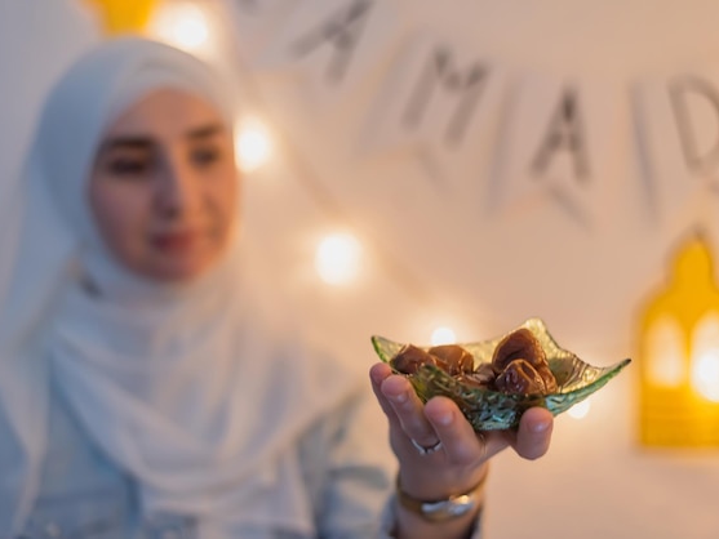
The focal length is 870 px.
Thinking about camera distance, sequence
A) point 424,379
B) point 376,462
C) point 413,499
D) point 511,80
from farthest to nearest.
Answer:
point 511,80, point 376,462, point 413,499, point 424,379

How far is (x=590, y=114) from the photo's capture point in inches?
49.1

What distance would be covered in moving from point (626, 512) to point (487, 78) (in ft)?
2.22

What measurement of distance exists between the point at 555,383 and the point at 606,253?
0.68 m

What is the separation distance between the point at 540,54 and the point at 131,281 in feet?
2.17

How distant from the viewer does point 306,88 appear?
52.0 inches

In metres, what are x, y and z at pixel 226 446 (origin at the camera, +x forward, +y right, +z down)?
(1.06, -0.16, 0.22)

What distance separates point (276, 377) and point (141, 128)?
0.36 meters

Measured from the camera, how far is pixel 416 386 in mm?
642

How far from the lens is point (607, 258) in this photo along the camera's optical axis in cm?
128

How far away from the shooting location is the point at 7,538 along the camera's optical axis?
1.01 metres

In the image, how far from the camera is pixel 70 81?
108 centimetres

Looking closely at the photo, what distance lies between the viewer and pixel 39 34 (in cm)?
137

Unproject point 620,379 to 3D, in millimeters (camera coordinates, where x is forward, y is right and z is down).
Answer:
(1306, 393, 167)

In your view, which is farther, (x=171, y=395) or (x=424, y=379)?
(x=171, y=395)

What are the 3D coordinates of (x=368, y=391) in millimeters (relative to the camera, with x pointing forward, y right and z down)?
(1247, 13, 175)

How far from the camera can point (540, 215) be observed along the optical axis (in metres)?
1.30

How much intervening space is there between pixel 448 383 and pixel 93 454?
61 cm

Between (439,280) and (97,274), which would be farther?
(439,280)

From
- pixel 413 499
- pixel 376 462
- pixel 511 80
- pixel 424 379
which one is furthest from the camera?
pixel 511 80

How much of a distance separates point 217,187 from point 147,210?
0.29ft

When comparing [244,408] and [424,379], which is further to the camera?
[244,408]

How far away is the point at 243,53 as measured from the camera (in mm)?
1325
